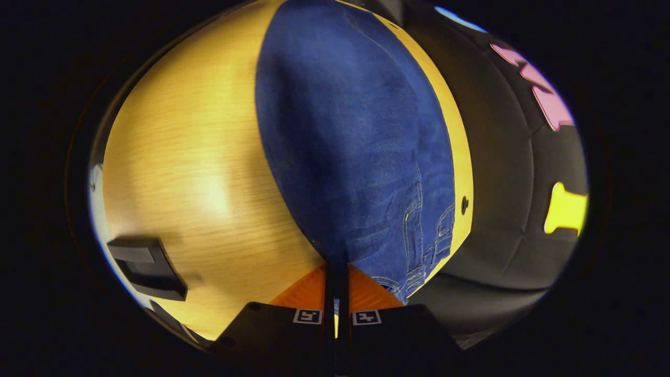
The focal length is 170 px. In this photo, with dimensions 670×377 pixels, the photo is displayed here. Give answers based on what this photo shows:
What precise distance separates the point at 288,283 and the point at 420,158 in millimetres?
215

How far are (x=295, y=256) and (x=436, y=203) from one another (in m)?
0.215

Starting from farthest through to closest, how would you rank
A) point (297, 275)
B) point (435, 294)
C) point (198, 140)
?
1. point (435, 294)
2. point (297, 275)
3. point (198, 140)

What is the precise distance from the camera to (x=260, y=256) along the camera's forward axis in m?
0.105

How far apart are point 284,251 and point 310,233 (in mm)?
26

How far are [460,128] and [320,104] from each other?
48.3 centimetres

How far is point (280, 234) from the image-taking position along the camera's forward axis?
0.375ft

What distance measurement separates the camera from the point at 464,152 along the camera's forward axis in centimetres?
36.0

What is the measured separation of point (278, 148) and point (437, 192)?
230 millimetres

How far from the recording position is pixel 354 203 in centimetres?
13.2

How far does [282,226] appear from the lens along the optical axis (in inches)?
4.55

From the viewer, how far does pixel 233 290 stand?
9.1cm

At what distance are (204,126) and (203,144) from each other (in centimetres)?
1.5

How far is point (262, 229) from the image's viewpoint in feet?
0.350

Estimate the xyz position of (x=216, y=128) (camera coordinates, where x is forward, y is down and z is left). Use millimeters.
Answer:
(85, -50, 82)

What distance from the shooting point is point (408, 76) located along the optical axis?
0.592 ft

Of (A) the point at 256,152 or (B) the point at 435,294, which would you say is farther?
(B) the point at 435,294

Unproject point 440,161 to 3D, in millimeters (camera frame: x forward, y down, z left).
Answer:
(228, -58, -169)

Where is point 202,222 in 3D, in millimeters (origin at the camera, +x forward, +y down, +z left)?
(83, 22, 88)

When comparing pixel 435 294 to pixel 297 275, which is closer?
pixel 297 275

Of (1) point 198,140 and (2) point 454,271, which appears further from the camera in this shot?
(2) point 454,271

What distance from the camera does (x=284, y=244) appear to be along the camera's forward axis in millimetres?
116

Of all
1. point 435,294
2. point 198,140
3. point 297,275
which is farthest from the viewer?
point 435,294
